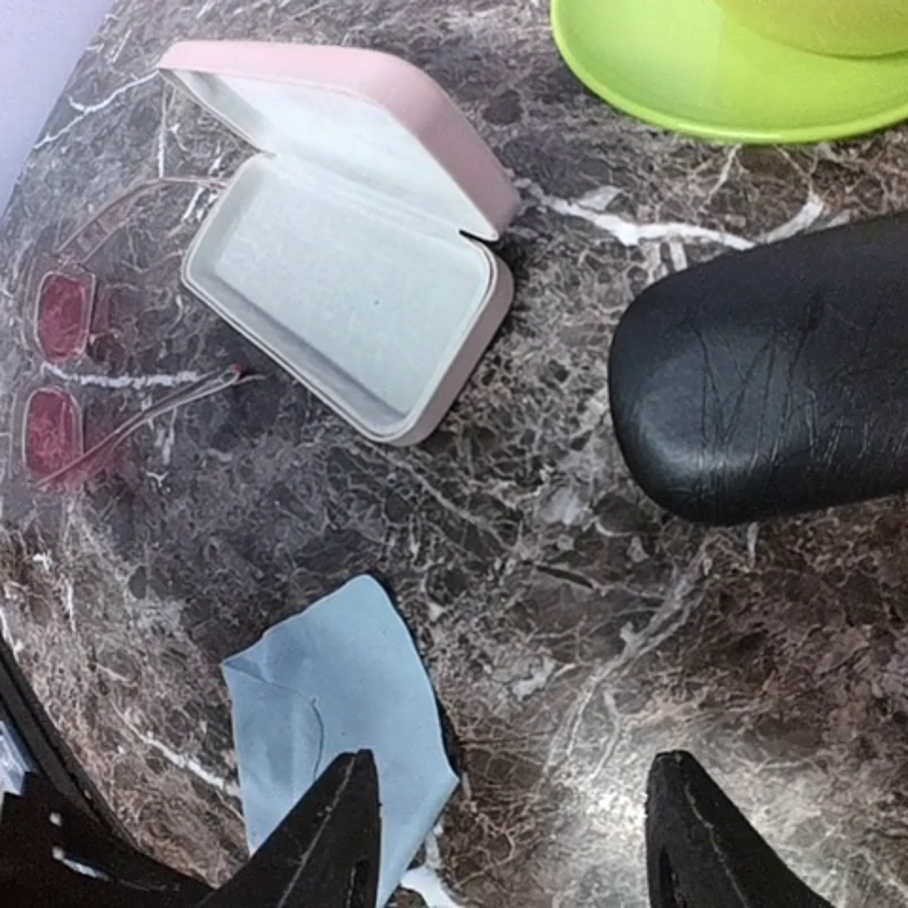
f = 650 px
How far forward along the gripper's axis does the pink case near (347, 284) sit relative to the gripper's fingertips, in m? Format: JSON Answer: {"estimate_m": 0.171}
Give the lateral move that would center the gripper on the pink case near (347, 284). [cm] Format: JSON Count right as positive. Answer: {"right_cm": -6.1}
